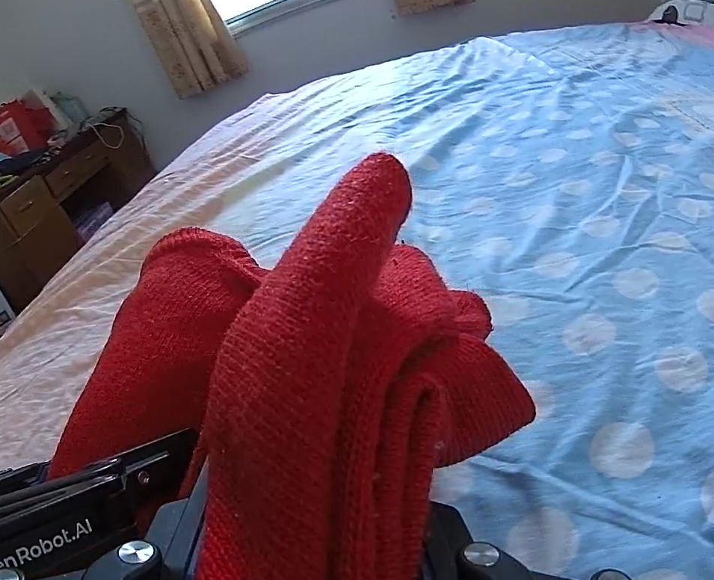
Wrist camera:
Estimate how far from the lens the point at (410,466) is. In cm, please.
9.1 centimeters
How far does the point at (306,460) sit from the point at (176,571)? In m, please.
0.032 meters
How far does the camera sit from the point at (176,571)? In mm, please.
66 millimeters
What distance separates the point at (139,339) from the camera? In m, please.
0.161 meters
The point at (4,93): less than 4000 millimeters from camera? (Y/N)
Y
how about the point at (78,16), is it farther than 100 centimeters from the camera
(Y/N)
Y
